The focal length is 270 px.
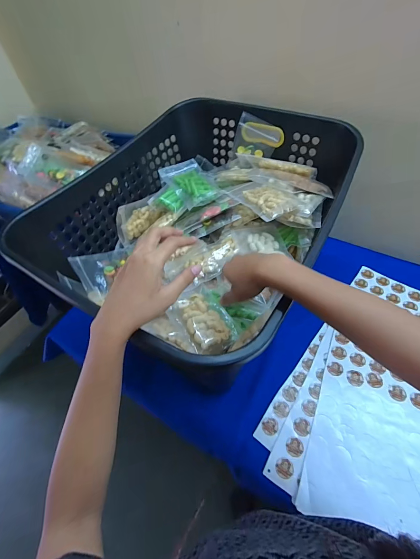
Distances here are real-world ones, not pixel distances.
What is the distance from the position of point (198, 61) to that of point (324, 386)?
797 mm

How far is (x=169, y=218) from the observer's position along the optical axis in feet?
2.03

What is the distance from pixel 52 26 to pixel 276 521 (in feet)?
4.34

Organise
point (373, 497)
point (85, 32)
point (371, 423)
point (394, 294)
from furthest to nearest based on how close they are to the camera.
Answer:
point (85, 32) > point (394, 294) > point (371, 423) > point (373, 497)

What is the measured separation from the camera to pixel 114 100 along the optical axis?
0.95 metres

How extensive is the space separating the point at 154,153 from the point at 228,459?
670 millimetres

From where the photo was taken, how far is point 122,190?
59.5cm

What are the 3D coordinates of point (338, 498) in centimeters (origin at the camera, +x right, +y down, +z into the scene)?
(21.7, 37.2, 46.0)

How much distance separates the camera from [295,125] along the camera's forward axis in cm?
57.3

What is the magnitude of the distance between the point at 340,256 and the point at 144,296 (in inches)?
24.75

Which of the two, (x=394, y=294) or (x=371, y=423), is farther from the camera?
(x=394, y=294)

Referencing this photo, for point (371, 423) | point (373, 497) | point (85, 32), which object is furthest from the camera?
point (85, 32)

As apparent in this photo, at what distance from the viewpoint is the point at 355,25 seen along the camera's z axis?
19.54 inches

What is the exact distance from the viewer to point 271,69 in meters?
0.61

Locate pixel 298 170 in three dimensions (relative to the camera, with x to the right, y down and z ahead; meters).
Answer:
(0.186, -0.230, 0.572)

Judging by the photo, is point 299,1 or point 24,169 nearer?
point 299,1

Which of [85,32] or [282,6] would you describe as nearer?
[282,6]

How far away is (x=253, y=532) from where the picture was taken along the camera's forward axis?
332 mm

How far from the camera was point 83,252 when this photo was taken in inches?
21.71

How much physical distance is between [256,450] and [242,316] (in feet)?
0.84

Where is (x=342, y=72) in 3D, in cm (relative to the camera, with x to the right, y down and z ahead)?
(26.5, -41.4, 54.2)

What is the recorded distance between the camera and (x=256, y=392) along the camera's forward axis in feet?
1.88

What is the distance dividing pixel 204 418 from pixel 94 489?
32.1cm
